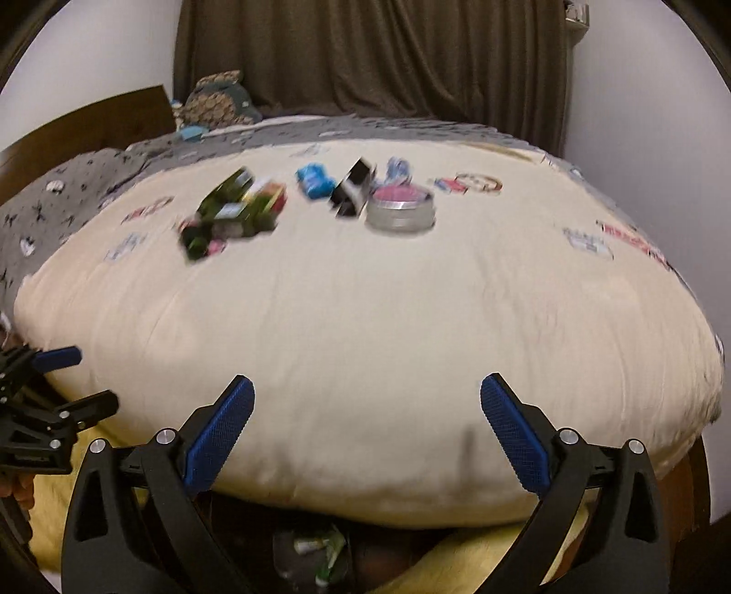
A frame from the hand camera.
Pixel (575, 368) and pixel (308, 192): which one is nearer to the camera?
pixel (575, 368)
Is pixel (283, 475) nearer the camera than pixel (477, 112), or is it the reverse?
pixel (283, 475)
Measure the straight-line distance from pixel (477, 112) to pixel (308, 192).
156.2 centimeters
